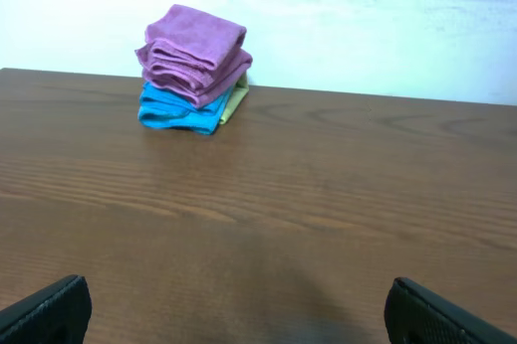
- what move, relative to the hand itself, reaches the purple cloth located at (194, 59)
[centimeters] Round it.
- 5 cm to the left, 3 cm up and 36 cm forward
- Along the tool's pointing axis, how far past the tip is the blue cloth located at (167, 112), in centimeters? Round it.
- 38 cm
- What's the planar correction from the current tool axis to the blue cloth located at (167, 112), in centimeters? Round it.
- 9 cm to the left and 4 cm down
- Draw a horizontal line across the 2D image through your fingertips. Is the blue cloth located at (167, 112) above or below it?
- above
